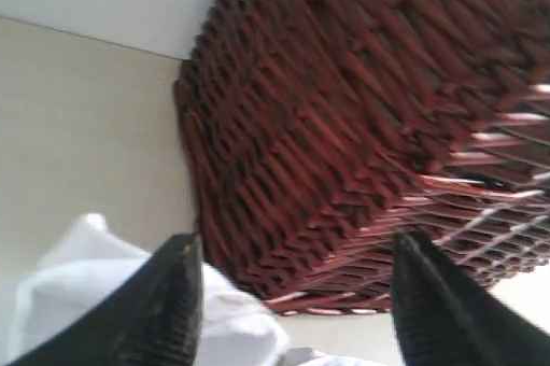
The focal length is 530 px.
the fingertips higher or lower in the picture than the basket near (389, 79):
Lower.
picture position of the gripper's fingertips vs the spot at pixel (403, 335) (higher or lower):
Higher.
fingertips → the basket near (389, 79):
5.3 in.
